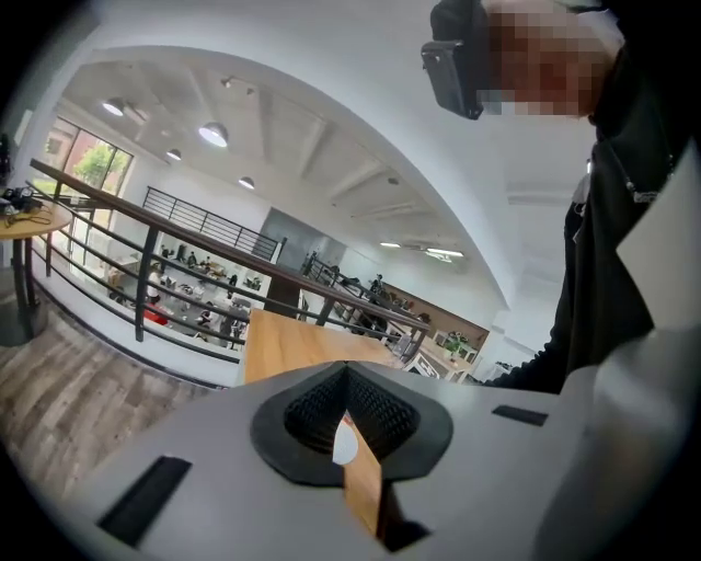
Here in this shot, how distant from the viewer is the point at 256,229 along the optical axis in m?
5.28

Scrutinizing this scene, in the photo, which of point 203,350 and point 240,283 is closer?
point 203,350

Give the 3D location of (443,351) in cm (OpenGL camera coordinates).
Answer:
(123.7, -91.3, -190.7)

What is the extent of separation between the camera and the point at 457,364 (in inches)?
62.72

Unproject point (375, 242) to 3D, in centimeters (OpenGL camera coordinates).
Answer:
(115.3, 170.7, -705.0)

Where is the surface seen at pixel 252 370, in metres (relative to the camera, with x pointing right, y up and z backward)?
(-0.311, -0.289, -0.453)

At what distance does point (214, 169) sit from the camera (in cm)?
393.5

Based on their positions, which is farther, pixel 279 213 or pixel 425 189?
pixel 279 213

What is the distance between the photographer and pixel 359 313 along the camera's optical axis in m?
3.11

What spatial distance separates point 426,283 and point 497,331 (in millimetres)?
2746

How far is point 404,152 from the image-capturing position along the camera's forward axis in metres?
1.01

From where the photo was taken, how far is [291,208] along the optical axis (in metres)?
5.53

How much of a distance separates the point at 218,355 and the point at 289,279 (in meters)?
0.77

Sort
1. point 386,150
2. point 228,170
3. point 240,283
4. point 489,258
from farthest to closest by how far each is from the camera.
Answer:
point 240,283, point 228,170, point 489,258, point 386,150

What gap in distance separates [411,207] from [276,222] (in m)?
4.67

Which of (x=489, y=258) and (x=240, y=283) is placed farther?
(x=240, y=283)

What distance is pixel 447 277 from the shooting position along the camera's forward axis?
16.341 feet

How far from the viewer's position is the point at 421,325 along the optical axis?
171.2 cm

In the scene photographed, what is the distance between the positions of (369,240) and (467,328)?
193.73 inches

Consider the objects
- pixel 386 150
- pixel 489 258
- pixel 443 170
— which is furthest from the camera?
pixel 489 258

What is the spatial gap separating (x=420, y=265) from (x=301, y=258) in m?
4.62

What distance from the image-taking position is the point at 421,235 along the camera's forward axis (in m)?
5.12

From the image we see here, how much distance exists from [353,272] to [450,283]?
3881mm
